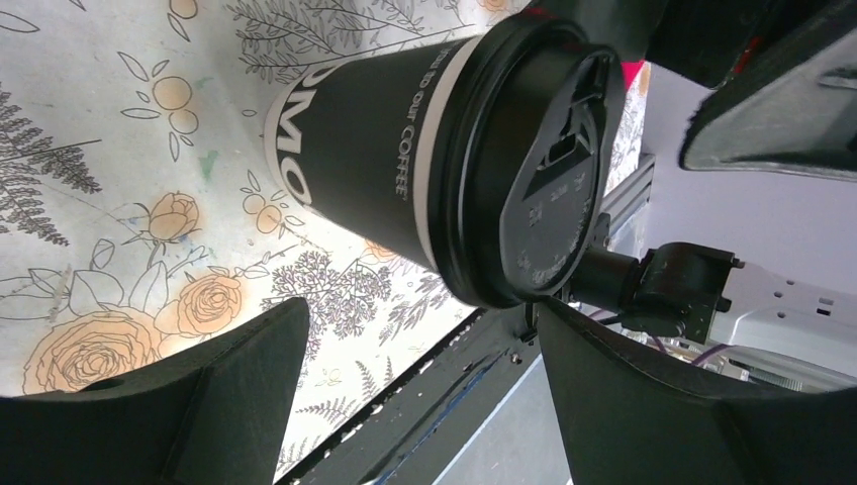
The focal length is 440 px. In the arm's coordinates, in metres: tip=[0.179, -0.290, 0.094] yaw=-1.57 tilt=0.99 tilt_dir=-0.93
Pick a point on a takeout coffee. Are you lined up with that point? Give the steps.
Takeout coffee: pixel (375, 153)
Spot straight below the gripper: (282, 247)
Gap right in the image ≈ -0.014 m (as if seen from straight overhead; perspective puts the point's pixel right of the landing spot)
Gap up in the image ≈ 0.051 m
Image right, in the arm's axes = (cos(yaw), sin(yaw)) = (cos(-1.57), sin(-1.57)) = (0.001, -1.000)
Image up, in the arm's axes = (-sin(yaw), cos(yaw)) = (1.000, 0.001)
Move = gap right * image right + gap up * image up = -0.014 * (0.001, -1.000) + 0.051 * (1.000, 0.001) = (0.051, 0.014) m
Goal = tip + move = (0.179, -0.290) + (0.051, 0.014) = (0.230, -0.276) m
Distance to move = sqrt(0.051^2 + 0.014^2) = 0.053 m
Lined up (within 0.02 m)? 0.053 >= 0.02, so no
